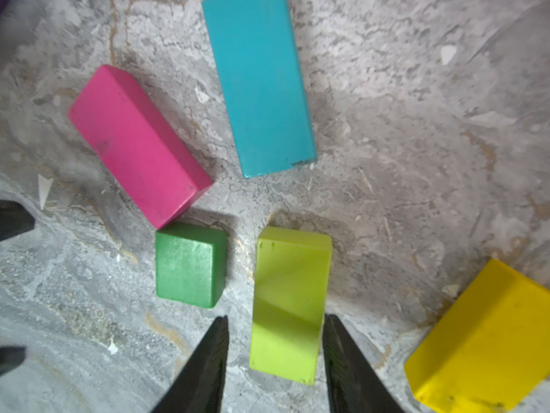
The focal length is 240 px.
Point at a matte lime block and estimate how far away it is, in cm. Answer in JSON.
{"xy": [293, 260], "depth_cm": 9.3}
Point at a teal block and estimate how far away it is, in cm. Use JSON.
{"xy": [247, 12], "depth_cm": 8.3}
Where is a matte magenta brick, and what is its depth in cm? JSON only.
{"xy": [116, 116], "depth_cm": 10.0}
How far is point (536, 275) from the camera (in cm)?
9.6
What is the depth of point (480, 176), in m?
0.093
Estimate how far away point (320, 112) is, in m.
0.099
